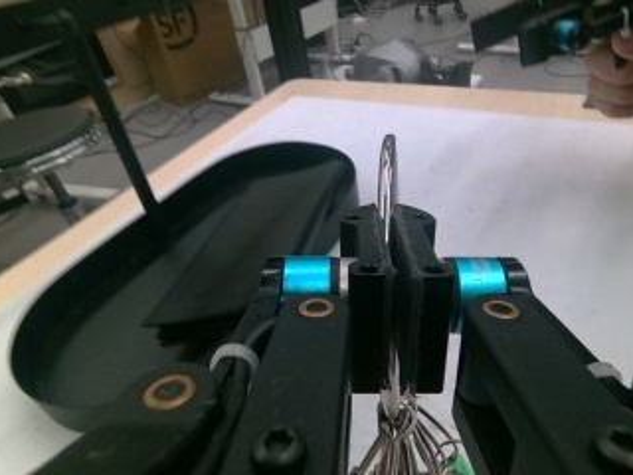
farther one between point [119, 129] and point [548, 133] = point [548, 133]
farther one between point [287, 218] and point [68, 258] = point [68, 258]
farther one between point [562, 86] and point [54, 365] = point [562, 86]
